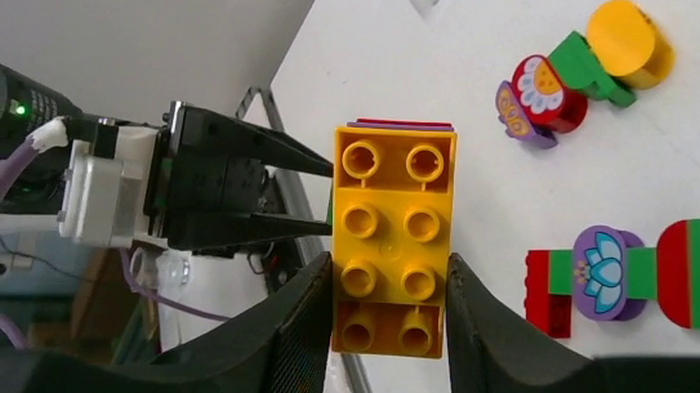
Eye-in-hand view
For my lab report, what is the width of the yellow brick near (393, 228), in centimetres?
That'd be about 3.1 centimetres.
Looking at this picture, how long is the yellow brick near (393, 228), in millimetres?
Around 64 millimetres, longest side.
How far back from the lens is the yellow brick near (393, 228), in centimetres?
13.3 centimetres, roughly.
